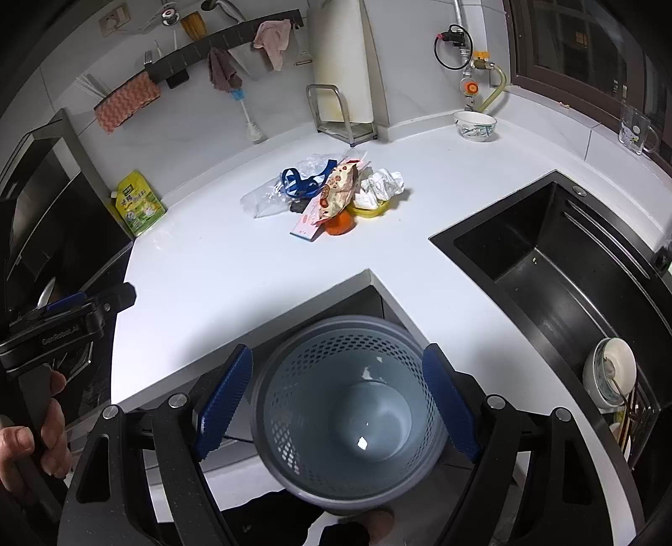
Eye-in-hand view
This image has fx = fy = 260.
(1) Is it the spot at <131, 186> or the spot at <164, 334> that's closer to the camera?
Solution: The spot at <164, 334>
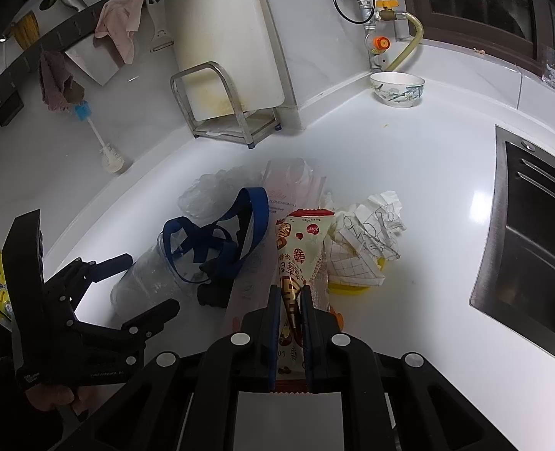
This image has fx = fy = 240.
(2) Is it the spot at <268, 115> or the spot at <370, 145> that's closer to the camera?
Solution: The spot at <370, 145>
